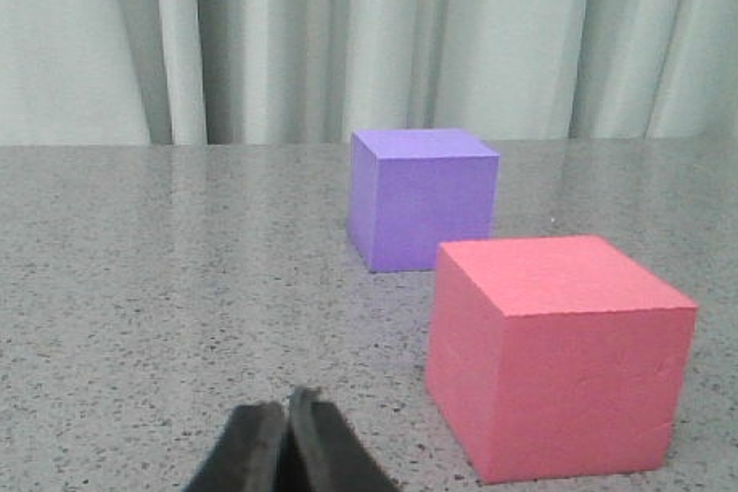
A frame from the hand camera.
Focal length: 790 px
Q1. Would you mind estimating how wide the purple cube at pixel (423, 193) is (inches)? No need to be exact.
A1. Looks like 3 in.

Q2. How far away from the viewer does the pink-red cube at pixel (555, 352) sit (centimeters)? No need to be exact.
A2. It's 23 cm away.

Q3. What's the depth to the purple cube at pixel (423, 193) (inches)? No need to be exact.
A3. I'd estimate 15 in.

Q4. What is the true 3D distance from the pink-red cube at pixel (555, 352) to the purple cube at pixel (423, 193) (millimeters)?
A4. roughly 167 mm

